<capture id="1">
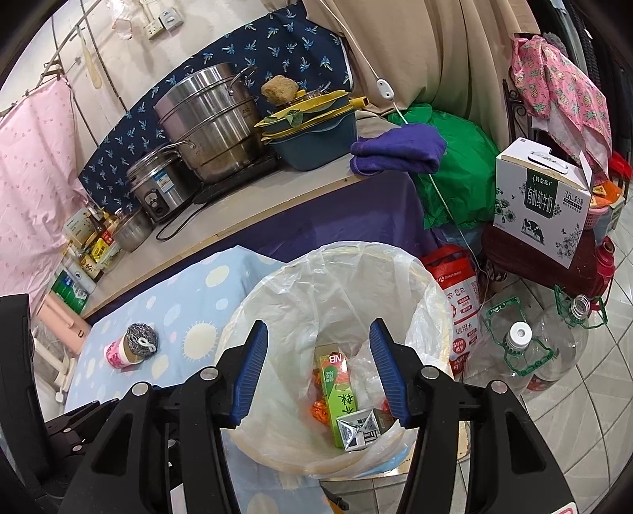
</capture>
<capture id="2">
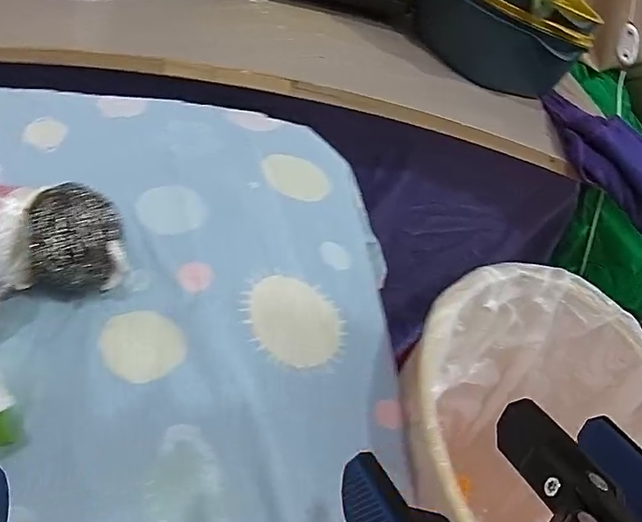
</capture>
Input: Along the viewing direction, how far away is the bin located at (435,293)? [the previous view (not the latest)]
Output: 194 millimeters
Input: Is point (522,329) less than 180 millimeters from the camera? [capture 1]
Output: no
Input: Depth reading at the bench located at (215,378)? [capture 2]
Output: 276 millimeters
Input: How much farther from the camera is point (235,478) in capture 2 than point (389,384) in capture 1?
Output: 161 millimeters
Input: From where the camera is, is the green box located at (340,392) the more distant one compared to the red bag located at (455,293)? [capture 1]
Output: no
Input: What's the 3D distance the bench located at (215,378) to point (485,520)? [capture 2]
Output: 359 millimeters
